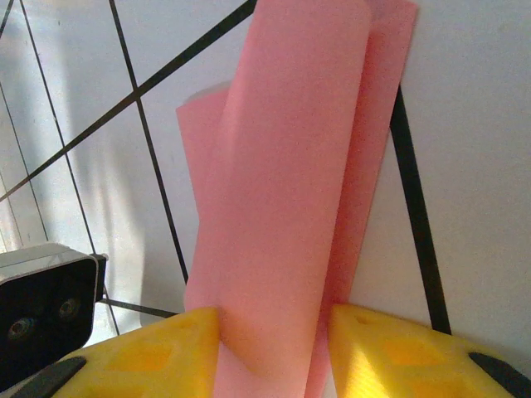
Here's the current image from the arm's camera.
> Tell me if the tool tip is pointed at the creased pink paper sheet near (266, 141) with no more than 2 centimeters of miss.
no
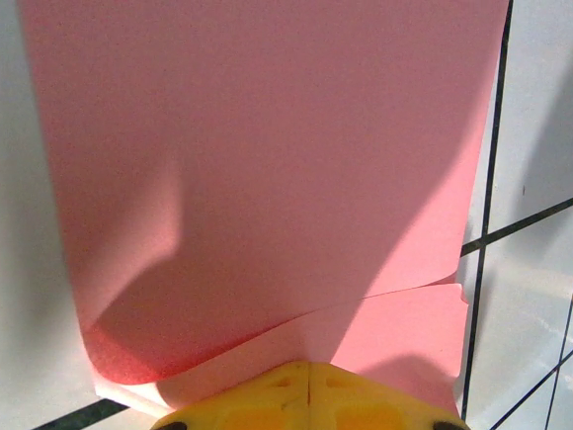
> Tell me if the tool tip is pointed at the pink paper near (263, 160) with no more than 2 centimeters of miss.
no
